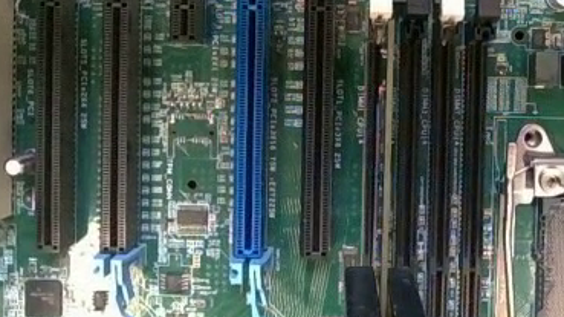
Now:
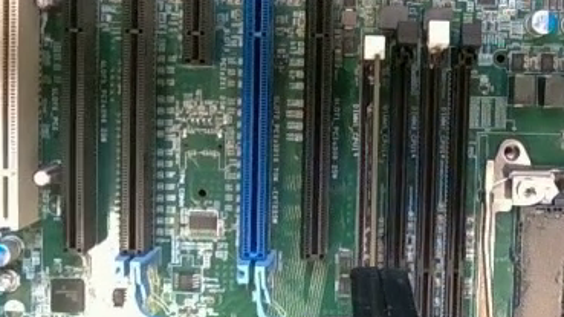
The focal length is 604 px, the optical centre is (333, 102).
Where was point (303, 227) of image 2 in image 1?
[303, 222]
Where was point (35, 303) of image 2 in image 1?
[8, 308]
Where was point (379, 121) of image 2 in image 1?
[392, 101]
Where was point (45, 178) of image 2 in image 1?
[17, 167]
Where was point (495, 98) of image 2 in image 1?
[515, 79]
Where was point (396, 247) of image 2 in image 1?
[406, 244]
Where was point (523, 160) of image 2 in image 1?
[545, 146]
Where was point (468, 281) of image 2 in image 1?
[486, 281]
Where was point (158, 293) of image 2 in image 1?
[143, 295]
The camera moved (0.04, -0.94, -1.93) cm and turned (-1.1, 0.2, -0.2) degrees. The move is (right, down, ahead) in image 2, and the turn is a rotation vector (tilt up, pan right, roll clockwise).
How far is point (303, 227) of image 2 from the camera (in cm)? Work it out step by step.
In image 1: (303, 222)
Lens distortion: small
Corrected for the turn = (303, 222) rotated by (1.1, -0.2, 0.2) degrees = (301, 210)
Shift in y = 210 − 227 = -17 px
Pixels from centre = 210 − 102 = 108 px
Depth = (focal length × move down − pixels from centre × move ahead) ÷ shift = (604 × (-0.94) − 108 × (-1.93)) ÷ (-17) = (-567.76 − (-208.44)) ÷ (-17) = -359.32 ÷ (-17) = 21.1 cm
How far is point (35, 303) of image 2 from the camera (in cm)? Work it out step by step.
In image 1: (8, 308)
Lens distortion: small
Corrected for the turn = (8, 308) rotated by (1.1, -0.2, 0.2) degrees = (7, 294)
Shift in x = 7 − 35 = -28 px
Pixels from centre = 7 − 333 = -326 px
Depth = (focal length × move right − pixels from centre × move ahead) ÷ shift = (604 × 0.04 − (-326) × (-1.93)) ÷ (-28) = (24.16 − 629.18) ÷ (-28) = -605.02 ÷ (-28) = 21.6 cm
